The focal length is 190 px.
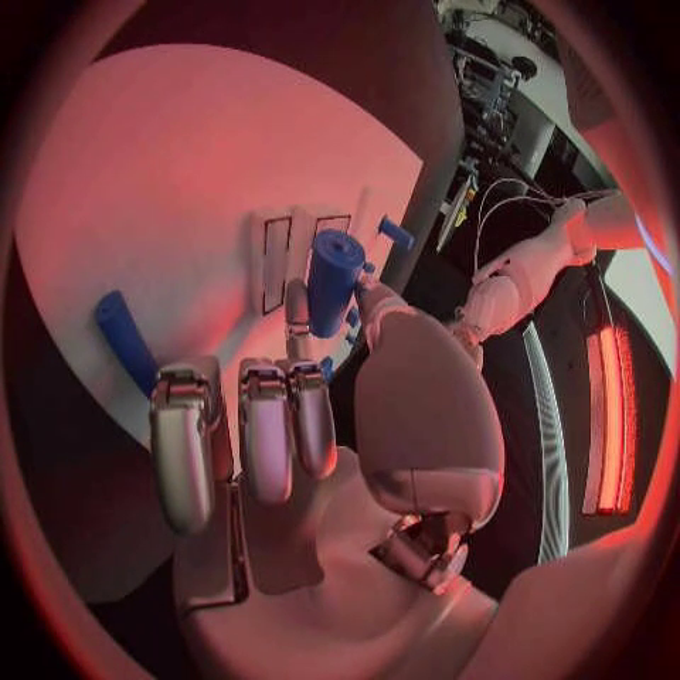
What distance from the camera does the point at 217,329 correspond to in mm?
112

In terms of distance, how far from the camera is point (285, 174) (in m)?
0.09

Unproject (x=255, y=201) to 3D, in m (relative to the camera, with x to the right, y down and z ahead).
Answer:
(-0.043, -0.060, 0.089)

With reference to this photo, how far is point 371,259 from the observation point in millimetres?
261

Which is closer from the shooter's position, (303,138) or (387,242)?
(303,138)

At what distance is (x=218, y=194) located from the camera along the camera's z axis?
7.1cm

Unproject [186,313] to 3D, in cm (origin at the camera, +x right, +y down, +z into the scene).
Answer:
(-8.2, -1.2, 8.7)

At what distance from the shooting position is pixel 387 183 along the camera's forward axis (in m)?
0.18

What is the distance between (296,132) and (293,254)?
0.197 feet

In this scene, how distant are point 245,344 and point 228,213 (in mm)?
87

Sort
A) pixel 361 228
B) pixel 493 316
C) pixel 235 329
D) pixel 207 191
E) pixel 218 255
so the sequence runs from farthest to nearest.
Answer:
pixel 493 316
pixel 361 228
pixel 235 329
pixel 218 255
pixel 207 191

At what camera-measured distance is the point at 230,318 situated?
0.384 ft

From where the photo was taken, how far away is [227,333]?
121mm

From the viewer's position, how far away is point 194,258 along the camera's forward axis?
7.7 cm

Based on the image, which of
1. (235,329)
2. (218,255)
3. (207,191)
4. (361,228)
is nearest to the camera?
(207,191)

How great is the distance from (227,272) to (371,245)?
7.44 inches

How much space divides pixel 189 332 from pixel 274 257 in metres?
0.06

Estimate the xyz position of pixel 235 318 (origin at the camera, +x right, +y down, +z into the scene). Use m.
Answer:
(-0.068, -0.012, 0.121)

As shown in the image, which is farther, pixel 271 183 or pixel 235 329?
pixel 235 329

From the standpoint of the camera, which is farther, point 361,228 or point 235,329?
point 361,228

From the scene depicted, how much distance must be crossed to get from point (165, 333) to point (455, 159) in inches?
26.68

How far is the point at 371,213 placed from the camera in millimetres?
192

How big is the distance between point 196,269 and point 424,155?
1.056 ft
